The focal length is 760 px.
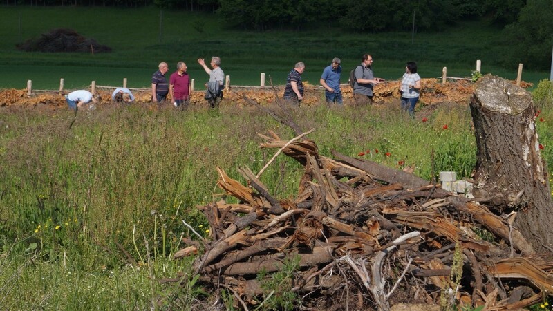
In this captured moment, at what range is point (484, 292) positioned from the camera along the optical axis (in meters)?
4.52

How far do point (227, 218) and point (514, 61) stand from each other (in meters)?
61.9

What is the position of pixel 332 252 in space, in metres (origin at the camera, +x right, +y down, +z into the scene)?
(0.33, 0.56, 4.39)

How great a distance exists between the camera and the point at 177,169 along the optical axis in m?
6.21

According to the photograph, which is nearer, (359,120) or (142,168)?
(142,168)

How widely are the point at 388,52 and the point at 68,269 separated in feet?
220

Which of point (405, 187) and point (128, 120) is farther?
point (128, 120)

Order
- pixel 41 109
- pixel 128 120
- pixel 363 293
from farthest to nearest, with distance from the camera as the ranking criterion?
pixel 41 109 > pixel 128 120 > pixel 363 293

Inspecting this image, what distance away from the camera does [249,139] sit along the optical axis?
10281 millimetres

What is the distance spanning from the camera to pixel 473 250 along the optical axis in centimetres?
462

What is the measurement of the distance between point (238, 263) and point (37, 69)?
153 feet

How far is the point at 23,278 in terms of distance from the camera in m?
4.76

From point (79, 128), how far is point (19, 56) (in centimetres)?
5376

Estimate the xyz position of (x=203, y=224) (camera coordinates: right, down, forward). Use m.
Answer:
(-0.58, 0.56, 6.07)

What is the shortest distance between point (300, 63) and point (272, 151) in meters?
6.79

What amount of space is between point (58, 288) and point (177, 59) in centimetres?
6116

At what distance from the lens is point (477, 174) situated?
561cm

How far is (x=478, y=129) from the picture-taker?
5543 millimetres

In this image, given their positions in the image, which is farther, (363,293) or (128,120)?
(128,120)

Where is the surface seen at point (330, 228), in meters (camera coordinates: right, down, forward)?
(0.32, 0.44, 4.58)

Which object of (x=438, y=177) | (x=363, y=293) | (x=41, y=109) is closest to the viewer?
(x=363, y=293)

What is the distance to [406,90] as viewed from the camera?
1482 cm

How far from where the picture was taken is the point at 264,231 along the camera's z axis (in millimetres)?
4699
